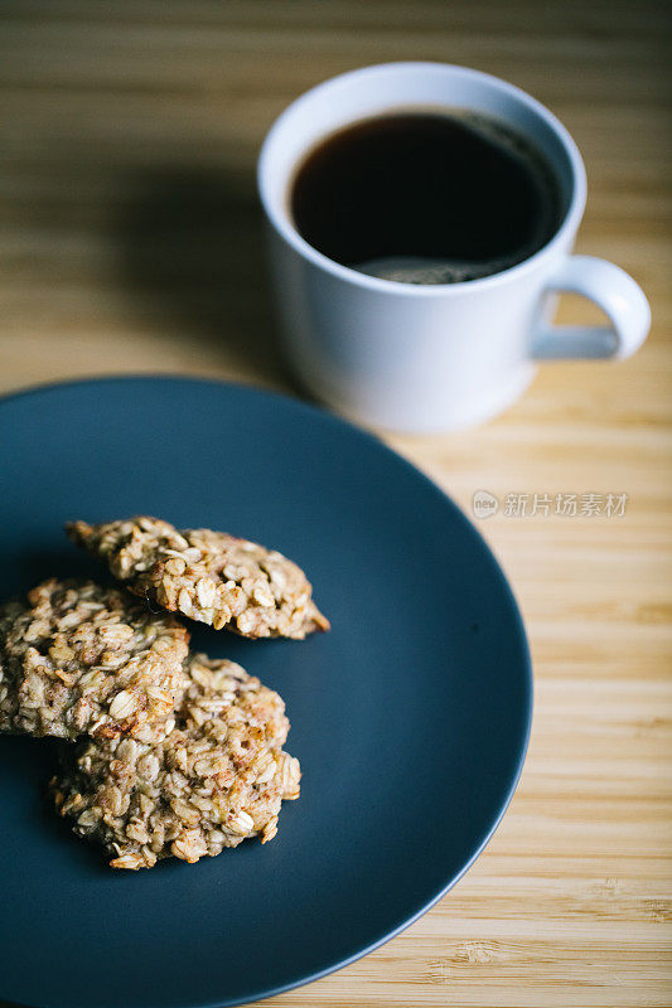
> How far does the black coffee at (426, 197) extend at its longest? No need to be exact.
~7 cm.
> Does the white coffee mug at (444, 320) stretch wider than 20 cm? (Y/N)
N.
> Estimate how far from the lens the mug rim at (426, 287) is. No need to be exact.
~38 cm.
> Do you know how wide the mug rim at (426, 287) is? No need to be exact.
~8 cm.
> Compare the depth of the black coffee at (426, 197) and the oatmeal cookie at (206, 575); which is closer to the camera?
The oatmeal cookie.
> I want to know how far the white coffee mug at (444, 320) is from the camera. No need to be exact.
~39 cm.
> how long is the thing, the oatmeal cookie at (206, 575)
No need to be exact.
~6 cm.
